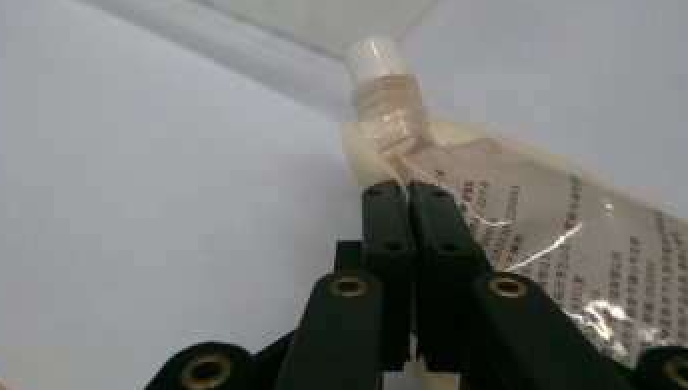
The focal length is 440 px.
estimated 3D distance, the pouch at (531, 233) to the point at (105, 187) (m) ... 0.153
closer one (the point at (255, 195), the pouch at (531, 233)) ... pouch at (531, 233)
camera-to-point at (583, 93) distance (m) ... 0.190
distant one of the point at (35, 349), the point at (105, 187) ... point at (105, 187)
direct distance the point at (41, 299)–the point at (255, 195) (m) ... 0.077
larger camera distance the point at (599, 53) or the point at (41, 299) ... point at (599, 53)
